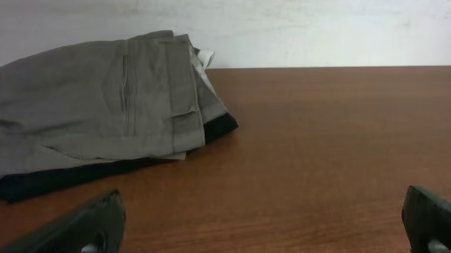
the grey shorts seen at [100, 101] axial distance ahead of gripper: 259 millimeters
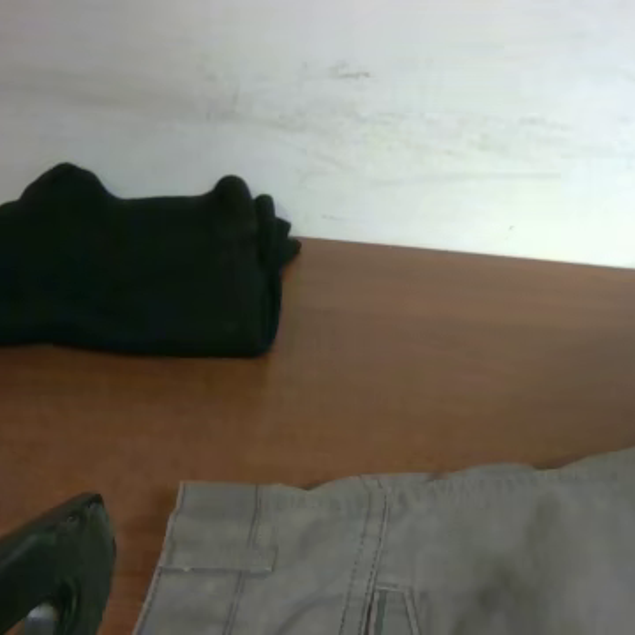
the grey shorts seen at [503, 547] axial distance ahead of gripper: 147 millimeters
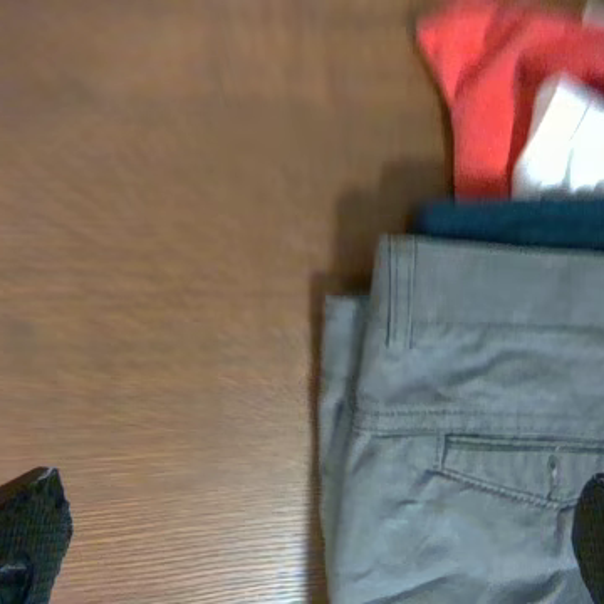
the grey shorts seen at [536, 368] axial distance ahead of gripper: 156 millimeters
